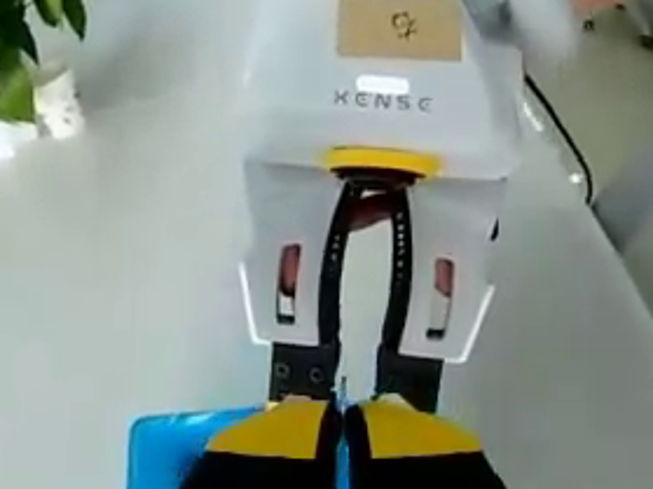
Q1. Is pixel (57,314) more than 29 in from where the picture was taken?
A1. No.

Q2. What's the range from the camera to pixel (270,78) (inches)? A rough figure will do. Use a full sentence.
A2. In this image, the depth of pixel (270,78) is roughly 4 in.

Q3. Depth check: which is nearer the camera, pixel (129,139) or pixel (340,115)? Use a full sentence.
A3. In the comparison between pixel (129,139) and pixel (340,115), the closer to the camera is pixel (340,115).

